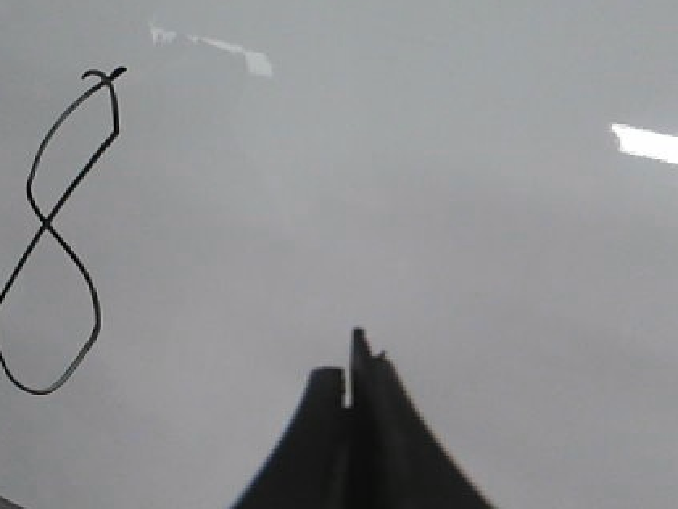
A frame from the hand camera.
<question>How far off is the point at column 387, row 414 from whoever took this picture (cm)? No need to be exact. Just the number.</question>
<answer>10</answer>
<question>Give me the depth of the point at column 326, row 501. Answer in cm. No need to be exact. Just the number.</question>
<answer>8</answer>
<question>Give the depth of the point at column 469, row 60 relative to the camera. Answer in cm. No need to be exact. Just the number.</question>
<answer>35</answer>
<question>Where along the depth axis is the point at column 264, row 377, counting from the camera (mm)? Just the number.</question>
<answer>394</answer>
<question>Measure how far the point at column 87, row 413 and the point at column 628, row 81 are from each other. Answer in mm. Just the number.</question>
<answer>321</answer>
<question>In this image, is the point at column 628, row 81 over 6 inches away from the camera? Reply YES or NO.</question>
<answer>YES.</answer>
